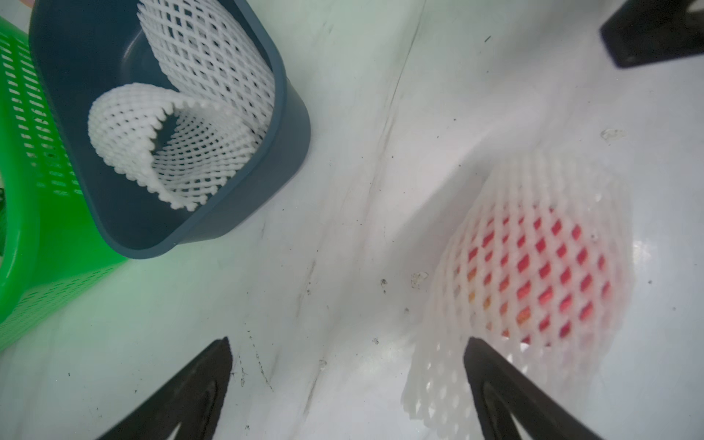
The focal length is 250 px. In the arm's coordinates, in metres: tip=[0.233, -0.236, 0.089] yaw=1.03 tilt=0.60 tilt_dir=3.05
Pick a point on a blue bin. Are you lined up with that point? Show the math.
Blue bin: at (91, 52)
Where the gripper would land if lowered straight down: (382, 297)
Error right in the picture ~ -0.266 m
Error up in the picture ~ 0.202 m
Picture right, in the arm's axes = (cos(yaw), sin(yaw)) = (cos(1.03), sin(1.03)) = (0.515, 0.857)
Picture up, in the arm's axes = (-sin(yaw), cos(yaw)) = (-0.857, 0.515)
Move = error right * picture right + error up * picture up = -0.266 * (0.515, 0.857) + 0.202 * (-0.857, 0.515) = (-0.310, -0.124) m
Target = tip + move = (0.233, -0.236) + (-0.310, -0.124) = (-0.077, -0.360) m
Distance to move = sqrt((-0.310)**2 + (-0.124)**2) = 0.334 m
Lined up (within 0.02 m)? 0.334 >= 0.02, so no
